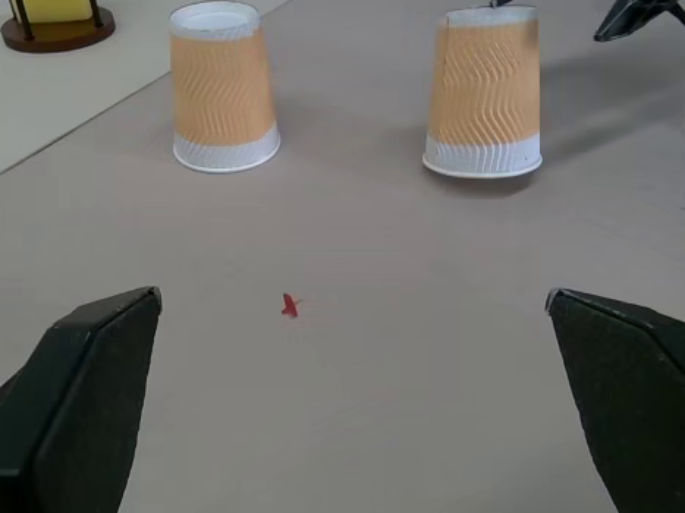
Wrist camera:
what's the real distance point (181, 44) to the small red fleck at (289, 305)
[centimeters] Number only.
16.6
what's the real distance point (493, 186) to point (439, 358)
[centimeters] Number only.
13.9
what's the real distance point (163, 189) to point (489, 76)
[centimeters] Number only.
19.1
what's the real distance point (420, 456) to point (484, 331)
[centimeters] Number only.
7.0
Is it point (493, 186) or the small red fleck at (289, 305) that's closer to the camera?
small red fleck at (289, 305)
